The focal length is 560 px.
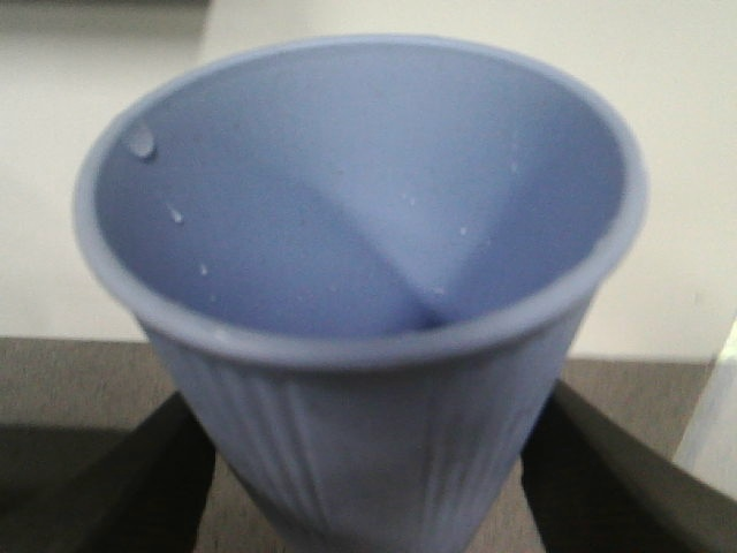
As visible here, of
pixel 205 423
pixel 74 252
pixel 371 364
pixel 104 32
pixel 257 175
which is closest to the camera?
pixel 371 364

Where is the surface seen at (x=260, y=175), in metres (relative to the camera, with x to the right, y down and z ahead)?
(-0.025, -0.020, 0.124)

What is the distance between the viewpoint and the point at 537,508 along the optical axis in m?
0.069

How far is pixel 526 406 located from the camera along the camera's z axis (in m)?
0.089

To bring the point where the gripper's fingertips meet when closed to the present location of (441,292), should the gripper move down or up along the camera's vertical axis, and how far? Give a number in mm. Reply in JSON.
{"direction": "up", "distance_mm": 25}

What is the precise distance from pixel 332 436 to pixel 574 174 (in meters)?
0.060

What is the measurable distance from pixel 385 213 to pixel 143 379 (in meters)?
0.387

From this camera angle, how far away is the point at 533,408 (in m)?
0.092

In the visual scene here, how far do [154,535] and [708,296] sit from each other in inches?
19.04

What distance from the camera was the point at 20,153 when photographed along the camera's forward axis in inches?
16.93

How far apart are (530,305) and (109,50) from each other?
410 mm

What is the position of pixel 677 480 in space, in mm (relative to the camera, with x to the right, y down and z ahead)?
(43, 30, 80)

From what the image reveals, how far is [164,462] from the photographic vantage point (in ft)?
0.271

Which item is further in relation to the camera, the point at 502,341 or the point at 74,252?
the point at 74,252

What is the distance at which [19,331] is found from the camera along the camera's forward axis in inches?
20.16

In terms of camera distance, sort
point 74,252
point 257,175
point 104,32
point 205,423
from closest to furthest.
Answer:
1. point 205,423
2. point 257,175
3. point 104,32
4. point 74,252

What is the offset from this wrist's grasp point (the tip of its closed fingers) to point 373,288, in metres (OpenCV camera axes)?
(0.000, -0.025, 0.036)

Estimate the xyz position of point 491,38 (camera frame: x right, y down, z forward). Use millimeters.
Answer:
(78, -148, 373)

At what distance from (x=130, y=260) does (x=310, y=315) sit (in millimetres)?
63

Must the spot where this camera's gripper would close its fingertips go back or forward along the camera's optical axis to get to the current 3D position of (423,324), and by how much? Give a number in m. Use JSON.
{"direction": "forward", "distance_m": 0.034}

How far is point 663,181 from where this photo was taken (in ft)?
1.337

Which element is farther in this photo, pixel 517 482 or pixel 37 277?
pixel 37 277

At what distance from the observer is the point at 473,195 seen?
129 mm

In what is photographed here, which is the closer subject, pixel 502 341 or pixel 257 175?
pixel 502 341

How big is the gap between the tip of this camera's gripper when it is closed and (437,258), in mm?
46

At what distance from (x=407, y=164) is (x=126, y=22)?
33.2 cm

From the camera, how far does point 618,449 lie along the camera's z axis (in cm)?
8.3
